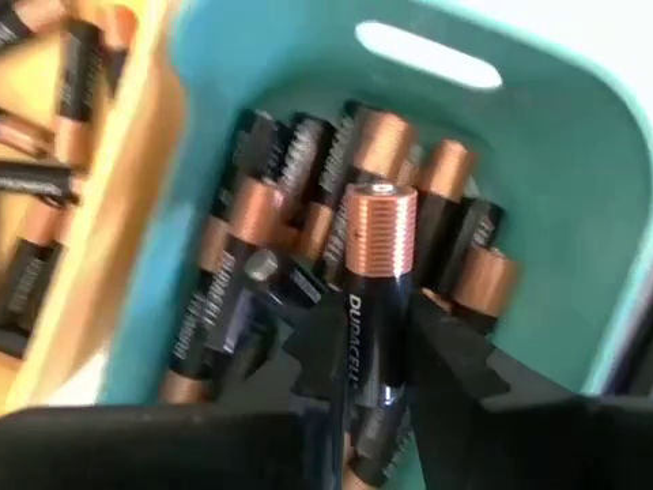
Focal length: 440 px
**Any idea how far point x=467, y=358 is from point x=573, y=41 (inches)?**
The distance is about 4.9 inches.

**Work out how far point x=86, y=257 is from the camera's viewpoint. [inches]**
I'd say 3.5 inches.

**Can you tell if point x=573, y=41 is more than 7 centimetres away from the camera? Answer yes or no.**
Yes

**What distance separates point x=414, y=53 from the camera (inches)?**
3.9 inches from the camera.

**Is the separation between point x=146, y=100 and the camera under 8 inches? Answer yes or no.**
Yes

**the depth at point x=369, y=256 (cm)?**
About 8.8 centimetres.

